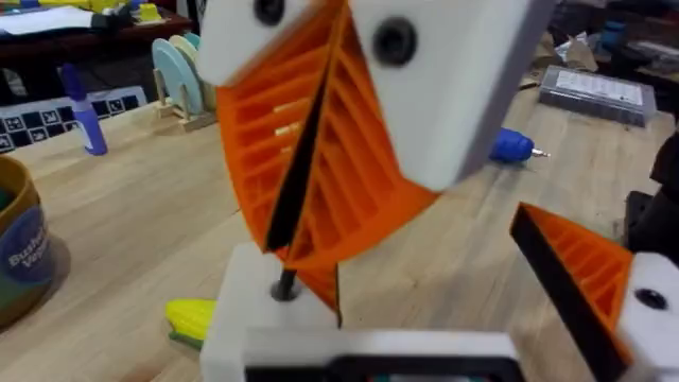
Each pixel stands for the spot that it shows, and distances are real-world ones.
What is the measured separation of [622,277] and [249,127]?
154mm

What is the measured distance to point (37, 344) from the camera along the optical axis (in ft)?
0.989

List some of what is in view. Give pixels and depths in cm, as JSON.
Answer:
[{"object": "white block", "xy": [255, 308], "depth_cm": 10.4}]

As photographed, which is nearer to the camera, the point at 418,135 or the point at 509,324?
the point at 418,135

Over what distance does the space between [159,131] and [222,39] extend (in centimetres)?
50.5

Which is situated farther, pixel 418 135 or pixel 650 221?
pixel 650 221

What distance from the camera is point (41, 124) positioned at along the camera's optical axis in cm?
132.1

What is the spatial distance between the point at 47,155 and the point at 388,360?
0.581 metres

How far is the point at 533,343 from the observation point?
0.331 meters

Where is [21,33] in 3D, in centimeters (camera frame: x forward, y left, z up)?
(114.0, 92.9, 47.7)

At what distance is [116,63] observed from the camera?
138.9 centimetres

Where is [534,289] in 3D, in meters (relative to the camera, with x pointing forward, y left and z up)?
(0.380, -0.194, -0.093)

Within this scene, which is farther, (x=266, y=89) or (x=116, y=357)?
(x=116, y=357)

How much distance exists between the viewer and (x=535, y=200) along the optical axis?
0.500 meters

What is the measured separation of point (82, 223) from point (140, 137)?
0.623ft

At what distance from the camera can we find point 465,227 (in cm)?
44.8

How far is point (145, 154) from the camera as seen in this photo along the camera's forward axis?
0.528m

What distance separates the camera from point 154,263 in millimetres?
374
